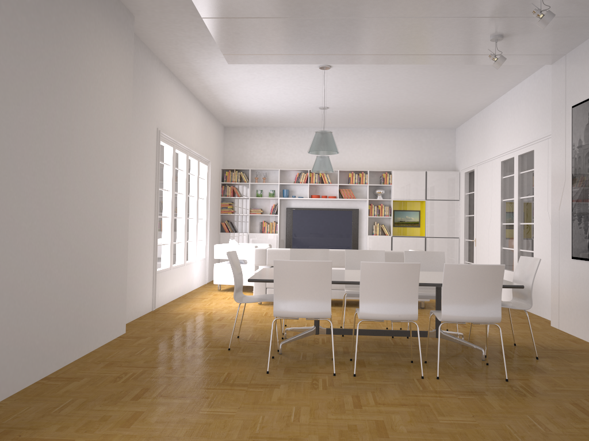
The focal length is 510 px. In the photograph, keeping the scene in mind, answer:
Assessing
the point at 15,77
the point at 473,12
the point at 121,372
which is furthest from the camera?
the point at 473,12

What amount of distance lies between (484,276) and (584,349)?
6.72ft

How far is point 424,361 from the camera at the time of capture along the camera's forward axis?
15.1 ft

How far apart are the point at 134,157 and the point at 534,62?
5.14 metres

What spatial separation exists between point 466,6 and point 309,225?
732 centimetres

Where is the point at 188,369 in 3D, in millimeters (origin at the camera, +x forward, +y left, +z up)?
(4204, 875, -1319)

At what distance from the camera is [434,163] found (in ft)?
38.5

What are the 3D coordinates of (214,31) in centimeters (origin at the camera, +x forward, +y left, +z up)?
(561, 88, 196)

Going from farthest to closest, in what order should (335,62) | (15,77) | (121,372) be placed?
(335,62) > (121,372) > (15,77)

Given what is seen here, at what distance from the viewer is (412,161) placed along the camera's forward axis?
38.6 feet

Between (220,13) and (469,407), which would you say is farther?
(220,13)

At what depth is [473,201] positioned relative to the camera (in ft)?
36.3

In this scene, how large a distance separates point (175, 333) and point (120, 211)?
1.45 meters

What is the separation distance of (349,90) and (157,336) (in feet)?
17.1

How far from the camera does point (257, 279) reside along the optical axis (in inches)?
179

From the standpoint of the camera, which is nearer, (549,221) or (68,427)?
(68,427)

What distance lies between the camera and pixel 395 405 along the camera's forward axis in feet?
11.3

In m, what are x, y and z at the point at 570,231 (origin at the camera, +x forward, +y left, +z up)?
(5.95, -3.22, -0.26)

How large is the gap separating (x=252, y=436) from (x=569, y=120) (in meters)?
5.25

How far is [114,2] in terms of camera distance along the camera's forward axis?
5.11m

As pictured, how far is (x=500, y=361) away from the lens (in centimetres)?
464

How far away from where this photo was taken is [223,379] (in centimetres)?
396

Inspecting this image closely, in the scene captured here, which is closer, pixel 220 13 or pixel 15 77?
pixel 15 77
